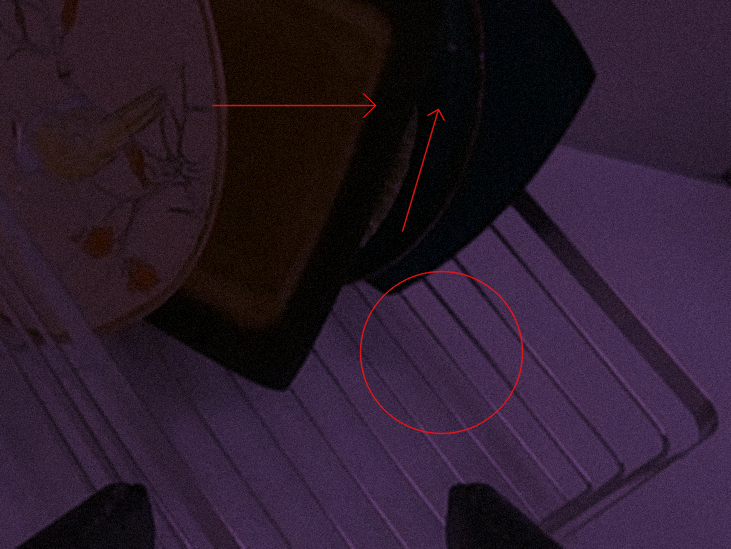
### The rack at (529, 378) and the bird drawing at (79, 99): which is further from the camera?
The rack.

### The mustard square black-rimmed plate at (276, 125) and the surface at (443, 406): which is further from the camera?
The surface at (443, 406).

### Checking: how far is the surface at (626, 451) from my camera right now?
25.6 inches.

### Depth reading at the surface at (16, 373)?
18.1 inches.

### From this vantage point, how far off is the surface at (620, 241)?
33.2 inches.

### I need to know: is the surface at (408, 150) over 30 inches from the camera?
No.

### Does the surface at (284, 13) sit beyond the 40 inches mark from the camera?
No.

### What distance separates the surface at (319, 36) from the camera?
17.3 inches.

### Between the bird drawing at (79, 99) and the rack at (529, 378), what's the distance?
14.1 inches.

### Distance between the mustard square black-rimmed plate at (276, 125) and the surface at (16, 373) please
6.6 inches.

